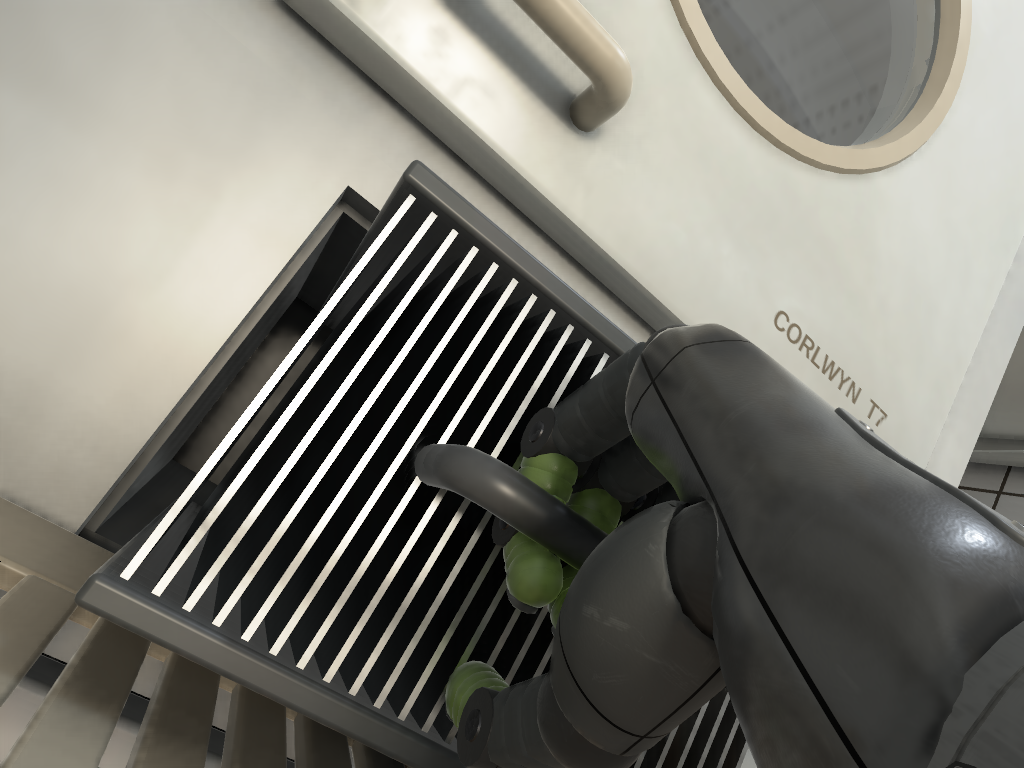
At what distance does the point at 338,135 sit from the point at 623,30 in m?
0.138

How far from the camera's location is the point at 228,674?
0.145m

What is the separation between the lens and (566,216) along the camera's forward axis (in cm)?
26.7

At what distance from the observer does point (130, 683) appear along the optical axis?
0.508ft

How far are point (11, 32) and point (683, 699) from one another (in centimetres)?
28.5

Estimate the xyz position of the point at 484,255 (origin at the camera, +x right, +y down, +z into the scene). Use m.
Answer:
(-0.008, -0.040, 0.188)

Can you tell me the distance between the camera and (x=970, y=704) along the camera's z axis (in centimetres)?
5.9

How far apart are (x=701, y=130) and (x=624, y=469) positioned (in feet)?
0.671

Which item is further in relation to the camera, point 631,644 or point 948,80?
point 948,80

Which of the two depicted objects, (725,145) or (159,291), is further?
(725,145)

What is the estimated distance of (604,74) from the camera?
0.234 m

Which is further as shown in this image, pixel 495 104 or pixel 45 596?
pixel 495 104

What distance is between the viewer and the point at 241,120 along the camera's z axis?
0.238 m

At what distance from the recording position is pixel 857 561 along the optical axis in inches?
2.81

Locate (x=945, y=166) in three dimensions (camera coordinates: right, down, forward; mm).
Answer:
(263, -132, 371)

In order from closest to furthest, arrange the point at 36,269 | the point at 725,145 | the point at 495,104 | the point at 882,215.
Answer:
the point at 36,269 < the point at 495,104 < the point at 725,145 < the point at 882,215

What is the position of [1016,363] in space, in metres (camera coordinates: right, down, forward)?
(0.654, -0.027, 0.792)

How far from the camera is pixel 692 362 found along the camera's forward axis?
12.0 cm

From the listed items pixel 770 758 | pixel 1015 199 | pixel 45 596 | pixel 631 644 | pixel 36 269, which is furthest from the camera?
pixel 1015 199

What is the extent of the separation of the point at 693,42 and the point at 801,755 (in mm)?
308

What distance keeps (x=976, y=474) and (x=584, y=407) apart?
1.180 metres

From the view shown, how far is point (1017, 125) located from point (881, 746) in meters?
0.495

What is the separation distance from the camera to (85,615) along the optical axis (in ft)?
0.579
